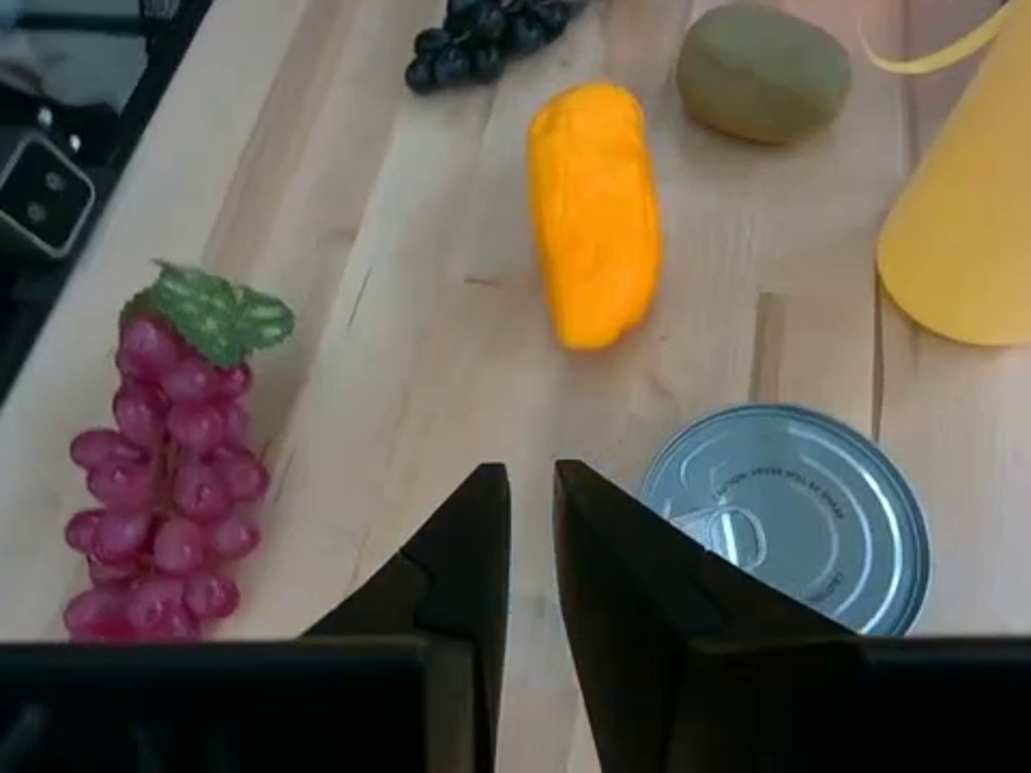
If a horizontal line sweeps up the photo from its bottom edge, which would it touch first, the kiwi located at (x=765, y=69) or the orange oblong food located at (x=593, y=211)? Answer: The orange oblong food.
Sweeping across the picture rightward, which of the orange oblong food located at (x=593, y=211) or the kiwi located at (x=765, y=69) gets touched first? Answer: The orange oblong food.
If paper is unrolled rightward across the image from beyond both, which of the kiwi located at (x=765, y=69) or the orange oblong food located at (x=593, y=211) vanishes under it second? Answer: The kiwi.
